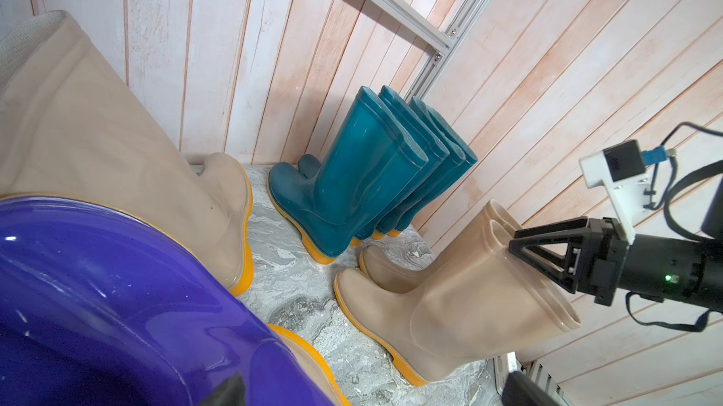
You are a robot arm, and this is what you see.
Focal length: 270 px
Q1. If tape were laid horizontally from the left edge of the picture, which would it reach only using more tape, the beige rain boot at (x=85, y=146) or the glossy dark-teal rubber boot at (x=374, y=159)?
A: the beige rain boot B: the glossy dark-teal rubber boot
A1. B

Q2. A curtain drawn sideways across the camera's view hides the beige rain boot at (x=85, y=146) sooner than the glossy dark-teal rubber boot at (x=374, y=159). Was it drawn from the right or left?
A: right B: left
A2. B

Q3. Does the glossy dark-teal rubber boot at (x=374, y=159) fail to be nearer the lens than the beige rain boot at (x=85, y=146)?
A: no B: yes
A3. B

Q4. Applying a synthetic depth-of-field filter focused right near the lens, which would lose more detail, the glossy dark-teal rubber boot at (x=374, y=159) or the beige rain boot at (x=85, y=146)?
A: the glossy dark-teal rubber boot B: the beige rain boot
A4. A

